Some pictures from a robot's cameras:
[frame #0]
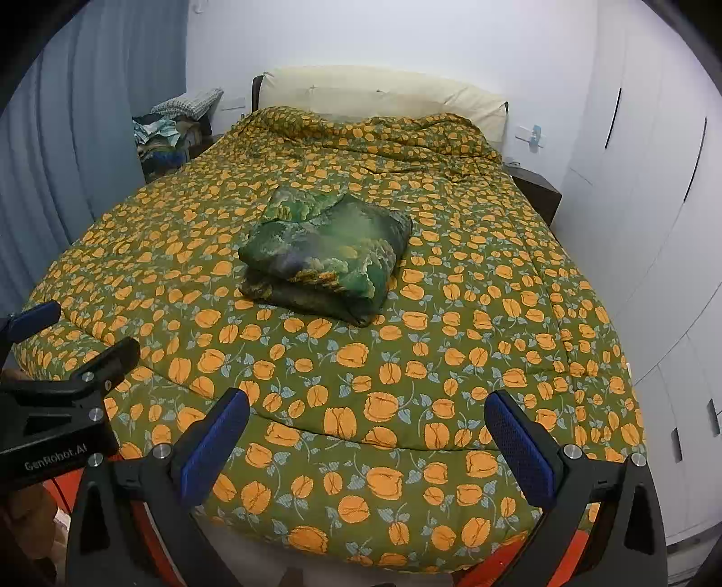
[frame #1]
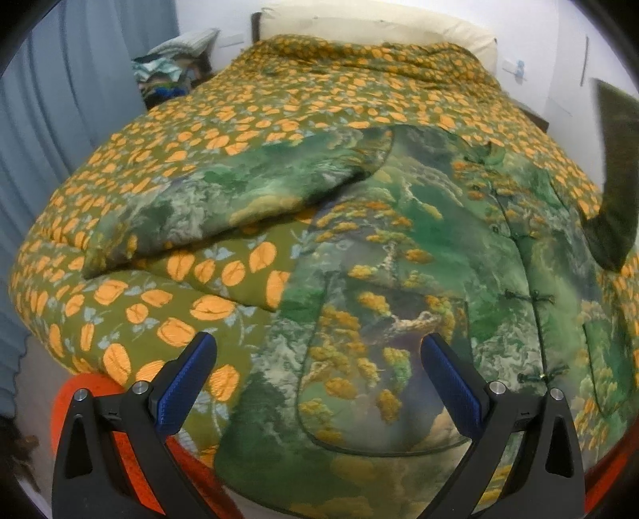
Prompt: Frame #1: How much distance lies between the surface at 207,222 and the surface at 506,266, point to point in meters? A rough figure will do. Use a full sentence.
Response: A straight line from the surface at 207,222 to the surface at 506,266 would be 0.4 m long.

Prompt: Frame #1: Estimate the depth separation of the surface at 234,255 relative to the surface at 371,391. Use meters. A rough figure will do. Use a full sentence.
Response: The surface at 234,255 is farther from the camera than the surface at 371,391 by 0.1 m.

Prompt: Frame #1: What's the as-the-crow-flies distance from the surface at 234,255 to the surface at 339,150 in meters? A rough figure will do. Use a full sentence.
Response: The real-world distance between the surface at 234,255 and the surface at 339,150 is approximately 0.2 m.

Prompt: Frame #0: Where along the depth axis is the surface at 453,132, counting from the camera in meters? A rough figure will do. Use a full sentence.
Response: The camera is separated from the surface at 453,132 by 1.3 m.

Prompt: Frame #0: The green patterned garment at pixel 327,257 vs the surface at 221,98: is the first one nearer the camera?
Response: yes

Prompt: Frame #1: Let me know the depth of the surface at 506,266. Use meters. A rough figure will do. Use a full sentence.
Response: Measured from the camera, the surface at 506,266 is 0.2 m away.

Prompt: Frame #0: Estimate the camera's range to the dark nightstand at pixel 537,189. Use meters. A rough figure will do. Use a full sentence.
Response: The image puts the dark nightstand at pixel 537,189 at a depth of 1.4 m.

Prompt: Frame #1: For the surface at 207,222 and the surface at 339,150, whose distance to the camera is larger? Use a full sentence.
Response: For the surface at 207,222 versus the surface at 339,150, the deeper object is the surface at 339,150.

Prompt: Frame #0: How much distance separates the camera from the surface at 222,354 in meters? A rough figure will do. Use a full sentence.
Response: In camera coordinates, the surface at 222,354 has a depth of 0.4 m.

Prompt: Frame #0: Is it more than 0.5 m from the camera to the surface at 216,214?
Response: yes

